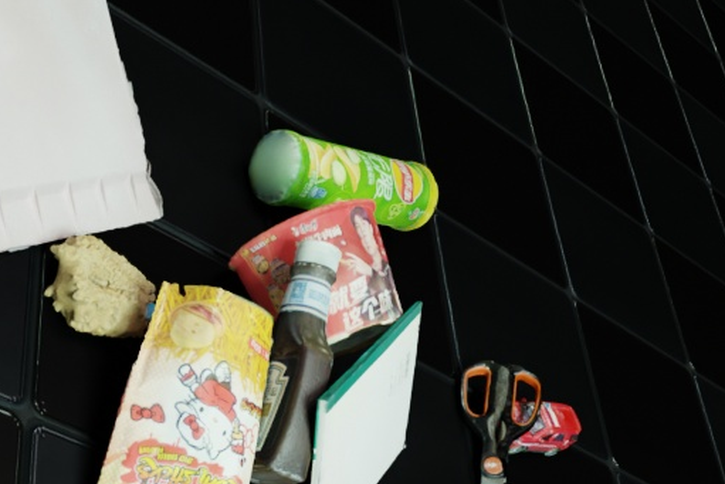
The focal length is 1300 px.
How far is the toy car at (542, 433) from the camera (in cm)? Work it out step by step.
Edges: (509, 441), (577, 441)
Physical size across the line of sight ≈ 6.9 cm
Size in the image = 577 − 509 = 68 px
Distance = focal length × physical size ÷ size in the image = 1300 × 6.9 ÷ 68 = 131.9 cm
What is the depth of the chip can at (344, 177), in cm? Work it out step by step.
Edges: (250, 161), (437, 199)
Physical size across the line of sight ≈ 18.9 cm
Size in the image = √((437 − 250)² + (199 − 161)²) = 191 px
Distance = focal length × physical size ÷ size in the image = 1300 × 18.9 ÷ 191 = 128.6 cm
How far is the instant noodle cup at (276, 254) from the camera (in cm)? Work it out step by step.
Edges: (231, 268), (377, 223)
Physical size across the line of sight ≈ 13.2 cm
Size in the image = √((377 − 231)² + (268 − 223)²) = 153 px
Distance = focal length × physical size ÷ size in the image = 1300 × 13.2 ÷ 153 = 112.2 cm
